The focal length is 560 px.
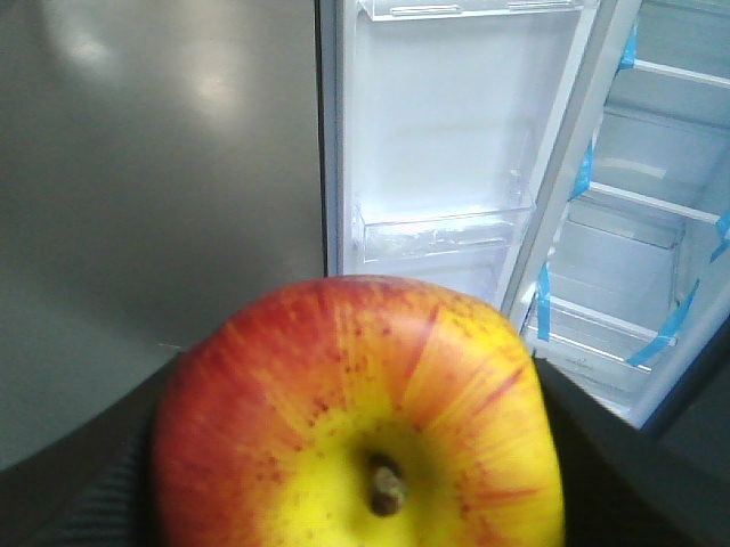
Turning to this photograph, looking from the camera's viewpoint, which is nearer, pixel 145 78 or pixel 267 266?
pixel 267 266

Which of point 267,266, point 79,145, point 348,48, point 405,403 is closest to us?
point 405,403

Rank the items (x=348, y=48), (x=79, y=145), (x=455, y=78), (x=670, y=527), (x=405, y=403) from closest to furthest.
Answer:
(x=670, y=527), (x=405, y=403), (x=348, y=48), (x=455, y=78), (x=79, y=145)

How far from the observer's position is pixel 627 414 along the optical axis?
135.2 cm

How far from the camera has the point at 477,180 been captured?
0.906 metres

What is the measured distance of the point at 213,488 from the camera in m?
0.084

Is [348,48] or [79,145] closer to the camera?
[348,48]

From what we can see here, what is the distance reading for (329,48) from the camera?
704 millimetres

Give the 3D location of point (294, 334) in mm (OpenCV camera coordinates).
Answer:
(-11, 13, 89)

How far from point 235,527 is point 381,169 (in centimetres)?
78.7

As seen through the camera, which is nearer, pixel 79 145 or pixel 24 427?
pixel 24 427

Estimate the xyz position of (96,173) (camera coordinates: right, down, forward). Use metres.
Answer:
(-0.920, -0.283, 1.954)

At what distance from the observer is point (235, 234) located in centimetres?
187.5

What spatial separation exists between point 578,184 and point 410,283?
3.668 feet

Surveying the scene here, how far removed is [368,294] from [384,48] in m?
0.682

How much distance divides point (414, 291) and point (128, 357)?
1635 millimetres

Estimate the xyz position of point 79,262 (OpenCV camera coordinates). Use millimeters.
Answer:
(-908, 22, 1813)

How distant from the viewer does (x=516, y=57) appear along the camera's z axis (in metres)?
0.766

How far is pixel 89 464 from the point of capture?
0.077 meters

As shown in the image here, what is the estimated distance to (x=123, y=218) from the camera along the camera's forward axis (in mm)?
1938

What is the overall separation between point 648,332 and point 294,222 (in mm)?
1144

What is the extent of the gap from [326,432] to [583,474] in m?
0.039

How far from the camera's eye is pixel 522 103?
2.682 feet
